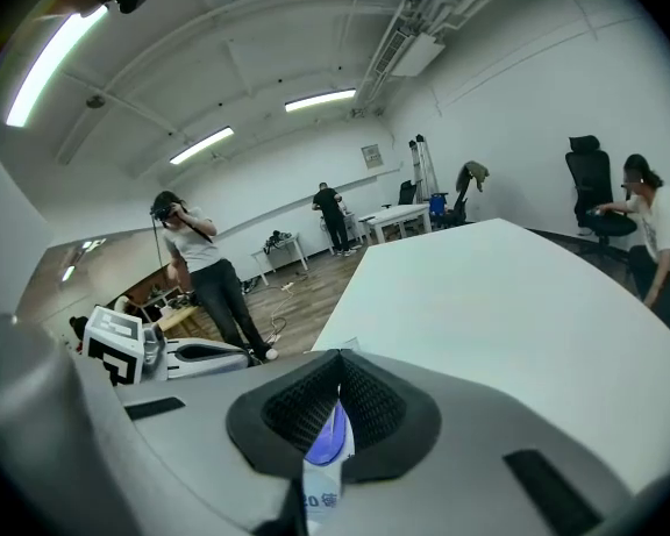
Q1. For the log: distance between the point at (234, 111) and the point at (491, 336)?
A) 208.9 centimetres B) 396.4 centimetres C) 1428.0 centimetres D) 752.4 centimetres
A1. B) 396.4 centimetres

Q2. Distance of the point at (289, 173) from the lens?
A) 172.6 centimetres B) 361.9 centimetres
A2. B) 361.9 centimetres

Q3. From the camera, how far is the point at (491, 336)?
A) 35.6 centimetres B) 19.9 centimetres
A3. B) 19.9 centimetres

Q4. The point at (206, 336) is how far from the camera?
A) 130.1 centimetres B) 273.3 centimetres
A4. A) 130.1 centimetres

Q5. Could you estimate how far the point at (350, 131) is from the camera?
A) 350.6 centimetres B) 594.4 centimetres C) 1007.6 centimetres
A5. A) 350.6 centimetres

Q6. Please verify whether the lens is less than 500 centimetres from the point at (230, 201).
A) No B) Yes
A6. B) Yes

